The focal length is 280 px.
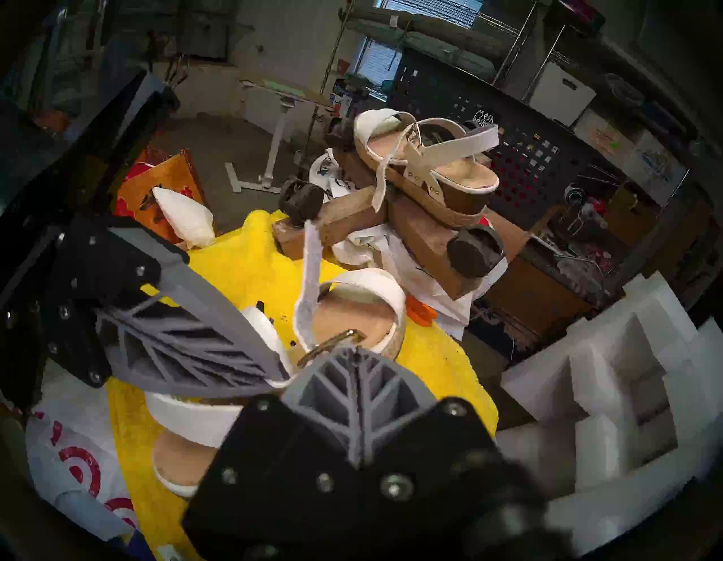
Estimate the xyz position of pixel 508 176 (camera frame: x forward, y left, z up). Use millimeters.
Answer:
(587, -339, 219)

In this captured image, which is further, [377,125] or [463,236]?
[377,125]

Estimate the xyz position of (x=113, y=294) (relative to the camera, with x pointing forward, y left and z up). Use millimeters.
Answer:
(74, 75, -7)

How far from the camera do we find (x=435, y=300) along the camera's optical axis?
41.0 cm

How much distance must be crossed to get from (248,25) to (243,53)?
306 mm

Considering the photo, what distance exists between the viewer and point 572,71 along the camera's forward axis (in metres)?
1.29

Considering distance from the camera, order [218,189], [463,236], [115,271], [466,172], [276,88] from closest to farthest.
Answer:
[115,271], [463,236], [466,172], [276,88], [218,189]

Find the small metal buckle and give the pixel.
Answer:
(332, 344)

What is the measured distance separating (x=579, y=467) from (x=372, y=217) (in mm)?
757

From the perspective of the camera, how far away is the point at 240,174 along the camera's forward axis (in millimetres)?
2095

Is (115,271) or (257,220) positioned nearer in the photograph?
(115,271)

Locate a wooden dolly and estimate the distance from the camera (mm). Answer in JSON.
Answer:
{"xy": [423, 239], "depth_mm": 310}

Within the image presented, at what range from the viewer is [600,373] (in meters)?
0.70

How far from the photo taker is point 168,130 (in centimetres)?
221.9

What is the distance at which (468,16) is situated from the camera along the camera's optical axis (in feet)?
5.33

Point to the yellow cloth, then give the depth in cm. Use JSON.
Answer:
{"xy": [242, 266], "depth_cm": 26.8}

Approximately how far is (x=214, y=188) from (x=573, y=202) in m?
2.41

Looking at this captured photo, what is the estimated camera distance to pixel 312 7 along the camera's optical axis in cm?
211.6

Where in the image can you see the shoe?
[351, 317]

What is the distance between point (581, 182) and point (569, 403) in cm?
144.3

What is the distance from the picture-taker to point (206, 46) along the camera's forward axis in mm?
2331
